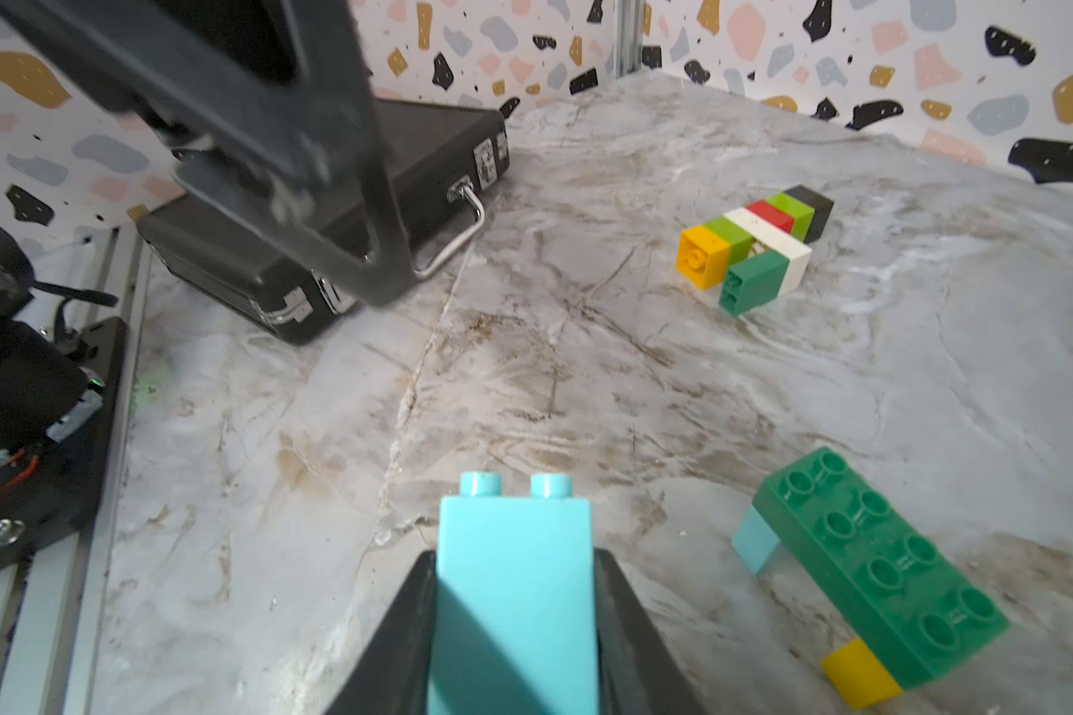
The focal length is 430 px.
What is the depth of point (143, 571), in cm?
23.0
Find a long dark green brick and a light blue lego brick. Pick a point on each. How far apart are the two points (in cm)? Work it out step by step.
Long dark green brick: pixel (876, 565), depth ≈ 14.2 cm
Light blue lego brick: pixel (515, 545), depth ≈ 8.8 cm
Offset in the image plane ≈ 12.3 cm
Depth offset = 14.2 − 8.8 = 5.4 cm
Total distance = √(offset in the image plane² + depth offset²) = √(12.3² + 5.4²) = 13.4 cm
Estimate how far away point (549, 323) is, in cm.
32.1
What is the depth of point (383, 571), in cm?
21.5
